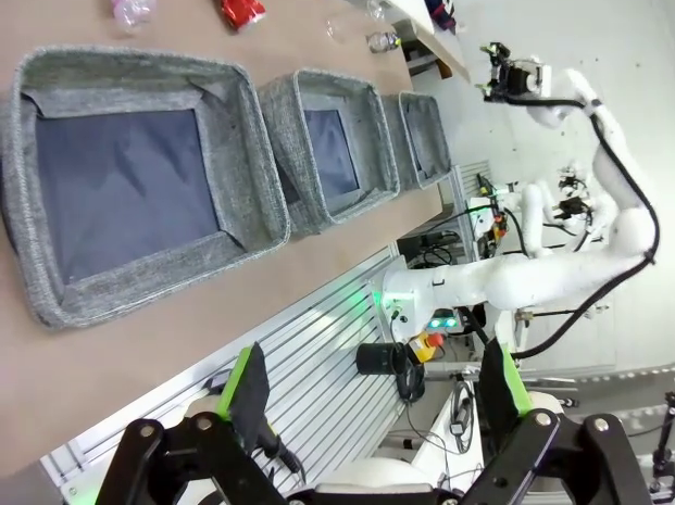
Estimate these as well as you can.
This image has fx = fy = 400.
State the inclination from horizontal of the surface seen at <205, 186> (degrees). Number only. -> 2
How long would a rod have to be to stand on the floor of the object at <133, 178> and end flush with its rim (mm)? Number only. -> 74
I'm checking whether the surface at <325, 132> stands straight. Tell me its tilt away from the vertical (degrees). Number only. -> 89
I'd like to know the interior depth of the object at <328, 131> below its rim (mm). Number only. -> 82
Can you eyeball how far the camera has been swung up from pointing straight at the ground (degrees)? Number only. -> 57
